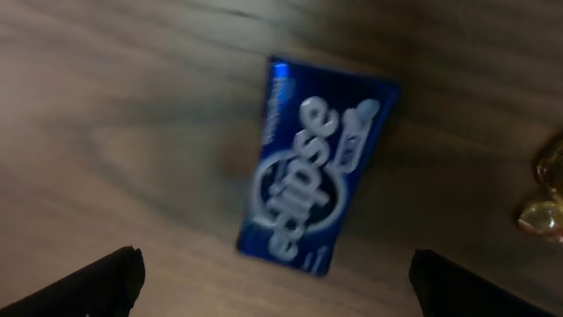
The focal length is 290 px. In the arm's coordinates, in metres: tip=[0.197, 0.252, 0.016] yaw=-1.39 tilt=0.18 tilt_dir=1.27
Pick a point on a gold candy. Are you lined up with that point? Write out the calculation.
Gold candy: pixel (543, 215)
Going straight down, the gripper lands at: (288, 221)
Error right in the picture ~ 0.095 m
Error up in the picture ~ 0.008 m
Picture right, in the arm's axes = (cos(yaw), sin(yaw)) = (cos(-1.39), sin(-1.39)) = (0.180, -0.984)
Picture up, in the arm's axes = (-sin(yaw), cos(yaw)) = (0.984, 0.180)
Move = error right * picture right + error up * picture up = 0.095 * (0.180, -0.984) + 0.008 * (0.984, 0.180) = (0.025, -0.092) m
Target = tip + move = (0.197, 0.252) + (0.025, -0.092) = (0.222, 0.160) m
Length of the move = sqrt(0.025**2 + (-0.092)**2) = 0.095 m
Lined up (within 0.02 m)? 0.095 >= 0.02, so no
